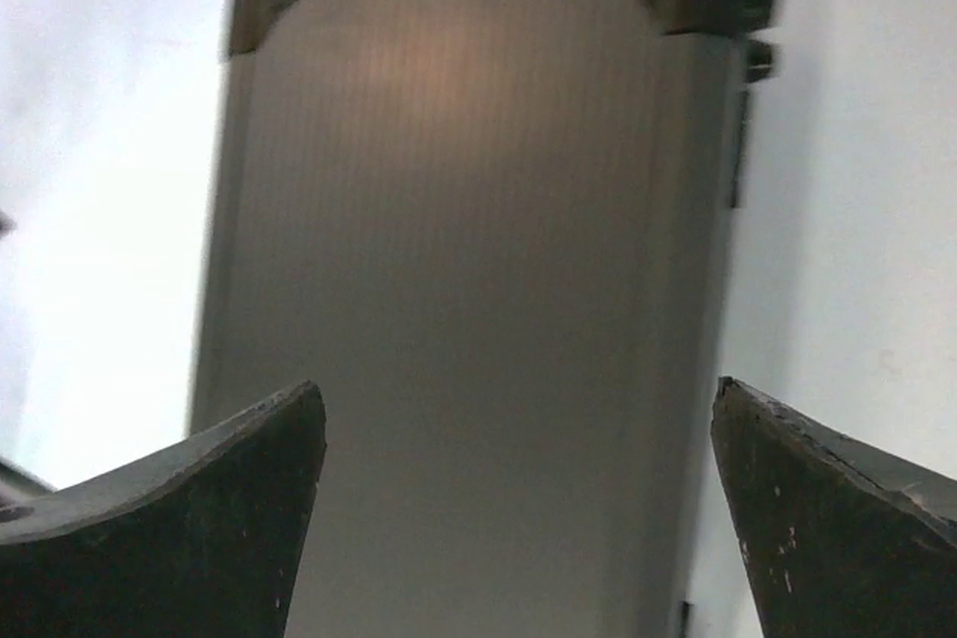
Q1. Q: how far are the fingertips from the case @ 483,108? (in centimetres)
A1. 11.8 cm

